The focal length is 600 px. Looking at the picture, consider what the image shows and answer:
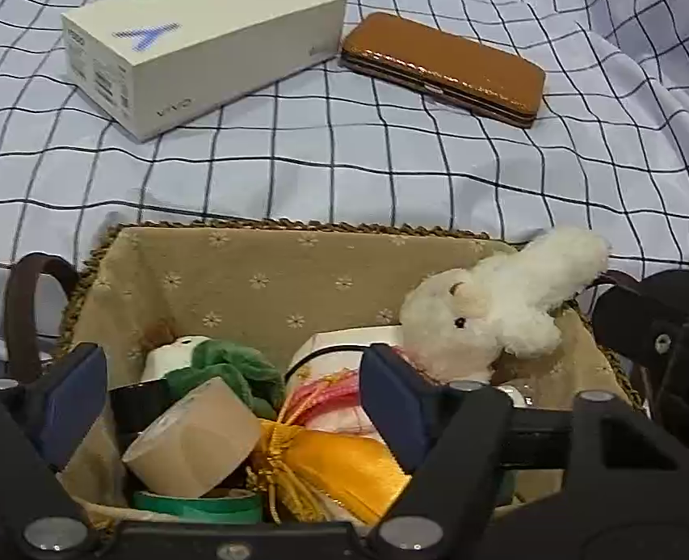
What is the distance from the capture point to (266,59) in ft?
1.231

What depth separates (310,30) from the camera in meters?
0.390

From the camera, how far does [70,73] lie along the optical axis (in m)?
0.354

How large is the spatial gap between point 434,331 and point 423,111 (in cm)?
17.8

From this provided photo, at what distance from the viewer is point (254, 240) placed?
0.309 m

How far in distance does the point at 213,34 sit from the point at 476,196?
184 mm

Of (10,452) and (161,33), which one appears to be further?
(161,33)

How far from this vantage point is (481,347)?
0.905 ft

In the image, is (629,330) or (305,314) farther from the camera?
(305,314)

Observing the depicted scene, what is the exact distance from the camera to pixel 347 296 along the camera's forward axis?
329mm

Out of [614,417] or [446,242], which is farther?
[446,242]

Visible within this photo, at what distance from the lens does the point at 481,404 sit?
0.101m

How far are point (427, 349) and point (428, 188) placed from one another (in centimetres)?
10.1

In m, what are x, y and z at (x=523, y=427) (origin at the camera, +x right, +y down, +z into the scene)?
(0.031, 0.025, 0.097)

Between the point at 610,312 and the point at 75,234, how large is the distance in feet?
0.838

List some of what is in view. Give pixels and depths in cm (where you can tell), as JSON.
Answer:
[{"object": "white plush rabbit", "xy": [497, 307], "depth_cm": 27.9}, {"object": "brown case", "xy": [445, 66], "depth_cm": 41.1}, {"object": "lined wicker basket", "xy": [271, 228], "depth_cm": 31.2}, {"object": "green scrunchie", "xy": [231, 372]}, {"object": "beige tape roll", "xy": [195, 436], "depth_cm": 20.5}, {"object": "white box", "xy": [207, 44], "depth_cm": 32.8}]

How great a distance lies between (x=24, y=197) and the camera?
0.971ft

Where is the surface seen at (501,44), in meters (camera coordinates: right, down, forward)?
(0.145, -0.201, 0.492)
